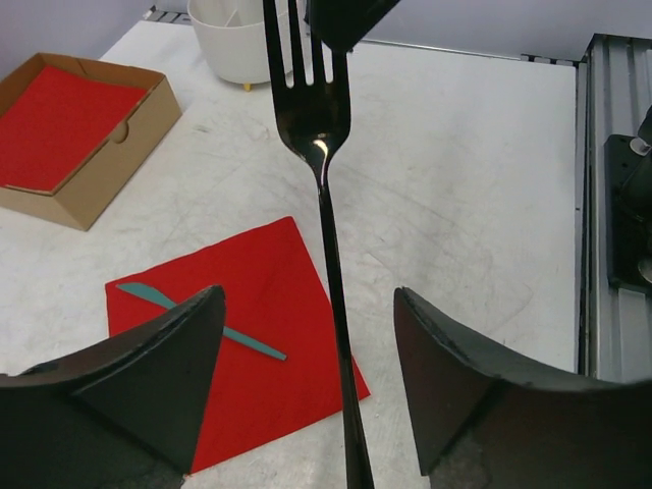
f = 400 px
(1) Along the gripper's pointing direction, would the napkin @ 263,397 lie beyond a 50 mm advance? Reply YES or NO.
Solution: NO
(2) Is the napkin @ 263,397 on the left or right of the gripper as seen in the photo? Reply in plain English.
Solution: Relative to the gripper, the napkin @ 263,397 is on the left.
(3) Check whether the end effector's approach axis comes within 24 mm of the dark fork. Reply YES or NO.
Solution: NO
